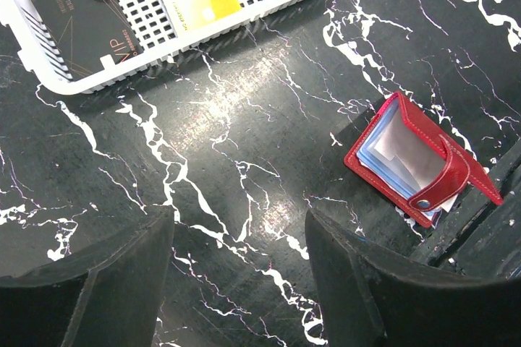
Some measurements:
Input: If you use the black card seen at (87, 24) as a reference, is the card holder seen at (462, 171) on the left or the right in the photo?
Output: right
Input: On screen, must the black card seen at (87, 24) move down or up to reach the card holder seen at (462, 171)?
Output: down
